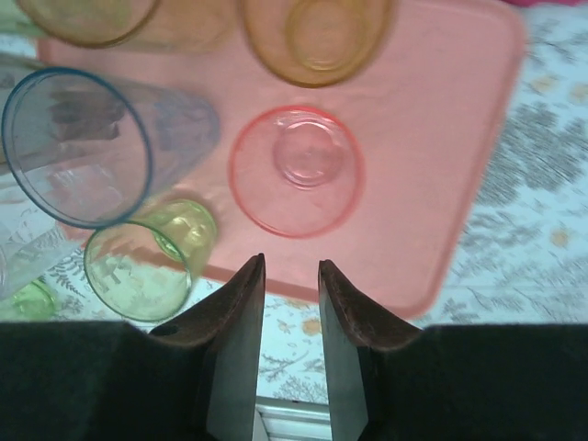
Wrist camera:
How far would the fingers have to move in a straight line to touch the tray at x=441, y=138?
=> Approx. 203mm.
